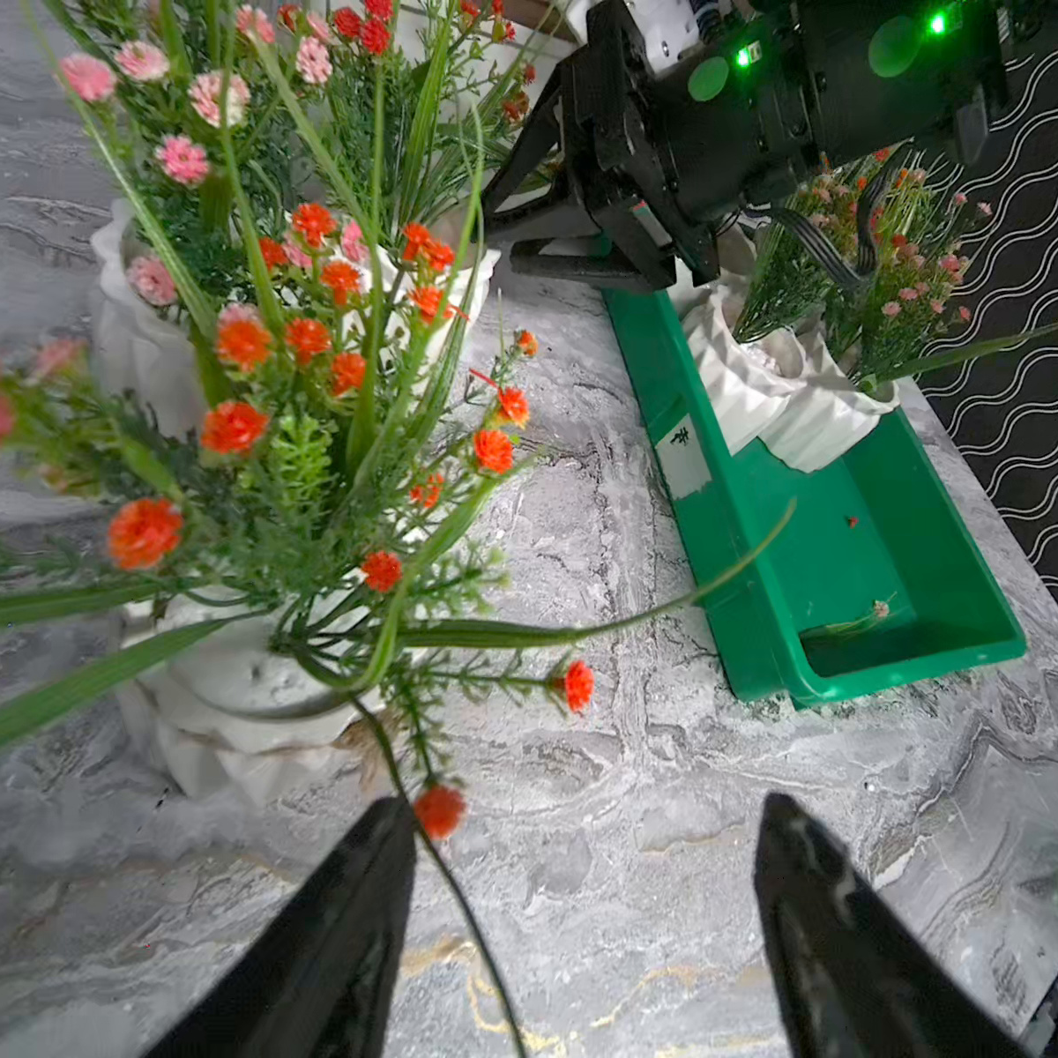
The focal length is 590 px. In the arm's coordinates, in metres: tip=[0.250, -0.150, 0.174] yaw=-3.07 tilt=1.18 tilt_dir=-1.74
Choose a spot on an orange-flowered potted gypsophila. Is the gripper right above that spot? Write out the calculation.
Orange-flowered potted gypsophila: at (333, 457)
Going straight down, the gripper lands at: (360, 915)
Error right in the picture ≈ -0.052 m
Error up in the picture ≈ 0.068 m
Picture right, in the arm's axes = (cos(yaw), sin(yaw)) = (cos(-3.07), sin(-3.07)) = (-0.997, -0.072)
Picture up, in the arm's axes = (-sin(yaw), cos(yaw)) = (0.072, -0.997)
Move = error right * picture right + error up * picture up = -0.052 * (-0.997, -0.072) + 0.068 * (0.072, -0.997) = (0.057, -0.064) m
Goal = tip + move = (0.250, -0.150) + (0.057, -0.064) = (0.307, -0.214) m
Distance to move = sqrt(0.057^2 + (-0.064)^2) = 0.086 m
Lined up (within 0.02 m)? 0.086 >= 0.02, so no
